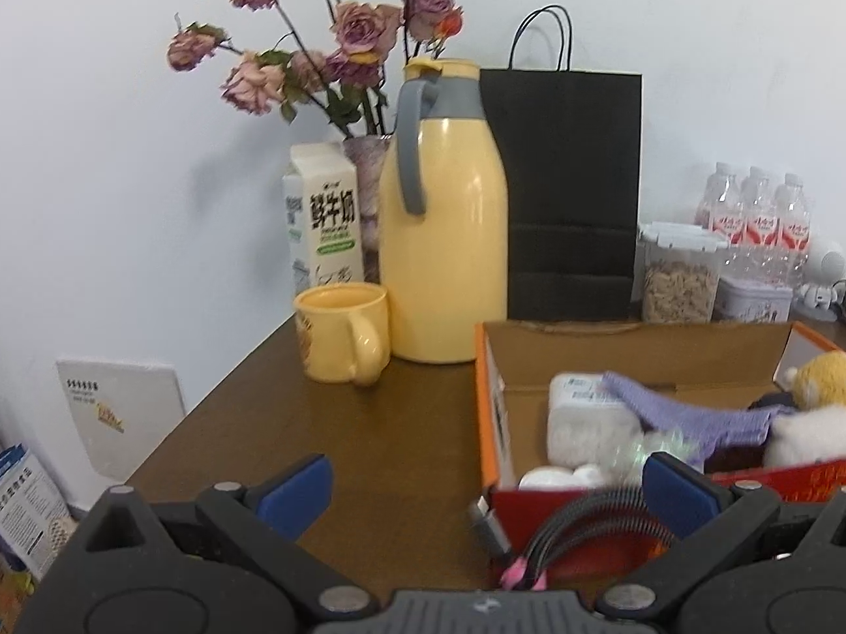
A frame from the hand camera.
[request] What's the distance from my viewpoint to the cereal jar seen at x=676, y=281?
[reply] The cereal jar seen at x=676, y=281 sits about 23.6 inches away.
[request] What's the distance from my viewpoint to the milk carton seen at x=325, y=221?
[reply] The milk carton seen at x=325, y=221 sits about 21.4 inches away.
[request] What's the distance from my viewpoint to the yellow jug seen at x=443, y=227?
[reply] The yellow jug seen at x=443, y=227 sits about 18.2 inches away.
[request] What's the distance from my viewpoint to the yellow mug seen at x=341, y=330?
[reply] The yellow mug seen at x=341, y=330 sits about 17.5 inches away.
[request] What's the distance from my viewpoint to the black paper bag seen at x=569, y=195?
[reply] The black paper bag seen at x=569, y=195 sits about 23.2 inches away.
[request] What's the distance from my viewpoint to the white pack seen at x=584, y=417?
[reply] The white pack seen at x=584, y=417 sits about 13.2 inches away.
